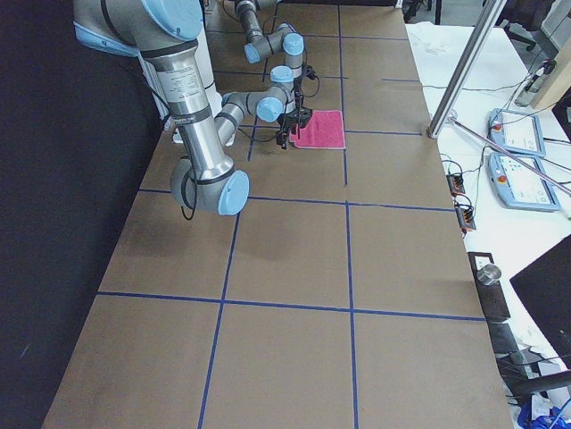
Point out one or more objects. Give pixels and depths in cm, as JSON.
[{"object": "grey power strip", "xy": [526, 95], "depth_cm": 166.8}, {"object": "aluminium frame post", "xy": [488, 14], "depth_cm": 102.4}, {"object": "long reacher grabber stick", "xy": [540, 174], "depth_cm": 142.4}, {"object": "silver metal cup", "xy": [489, 273], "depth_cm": 108.4}, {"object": "black monitor corner", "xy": [543, 286], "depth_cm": 89.0}, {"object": "black tray under cup", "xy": [494, 304], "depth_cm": 105.5}]
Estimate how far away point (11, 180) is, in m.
0.762
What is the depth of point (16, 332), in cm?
84.0
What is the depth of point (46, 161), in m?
0.880
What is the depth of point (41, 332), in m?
0.941
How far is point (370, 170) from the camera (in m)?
1.330
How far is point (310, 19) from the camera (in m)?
2.053
